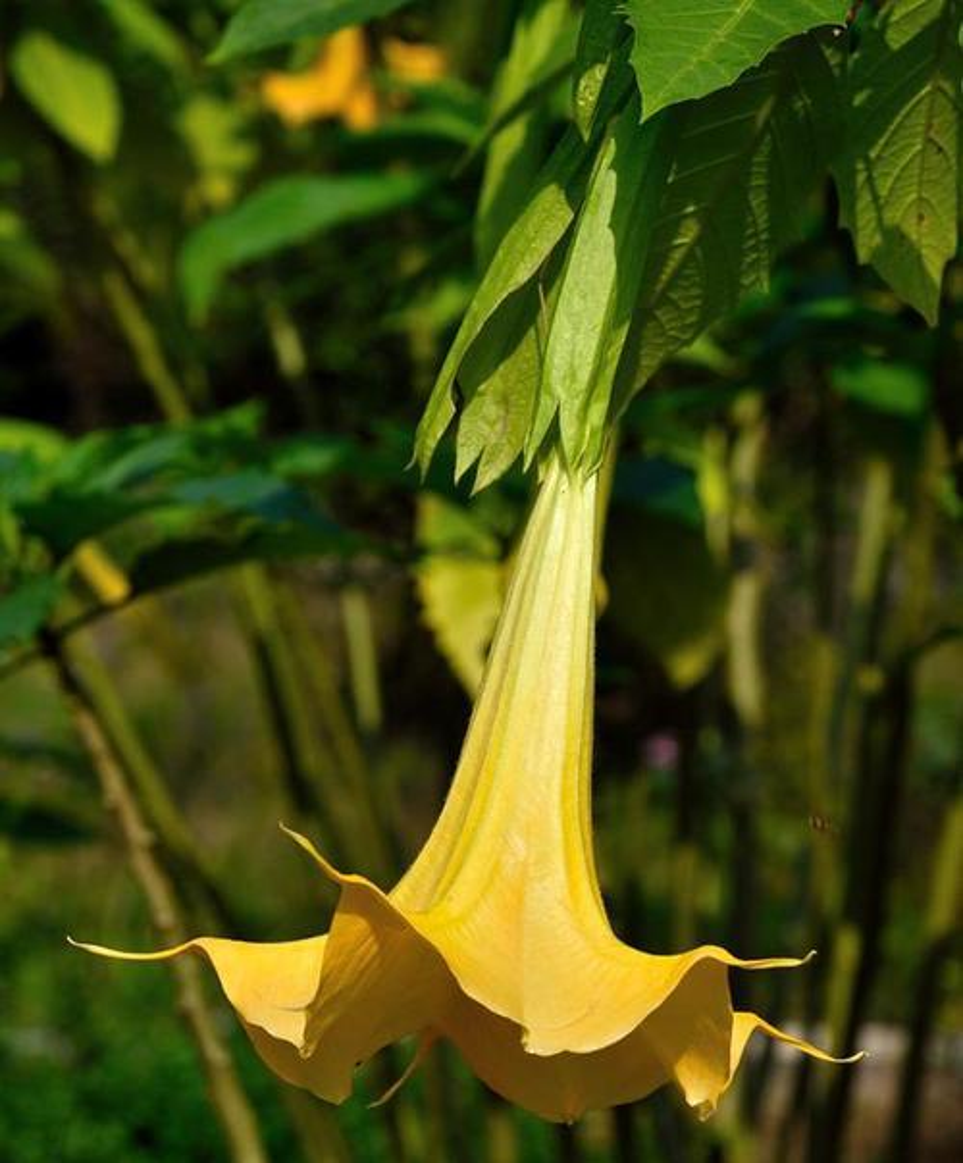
The camera depth at the spot at (538, 378) is 0.910 meters.
The flower tube seen at (507, 900) lies at a distance from the spot at (542, 582) of about 0.101 meters.
A straight line from the spot at (538, 378) to the spot at (873, 205) would be 0.123 meters long.
